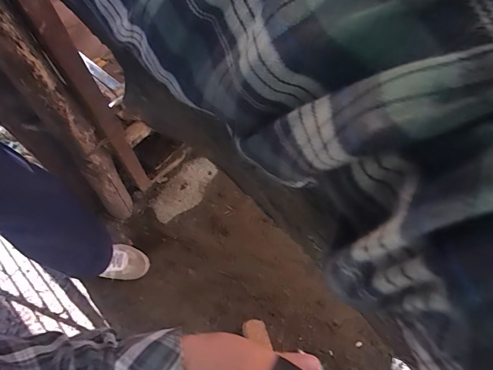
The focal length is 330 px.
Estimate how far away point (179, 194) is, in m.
1.203
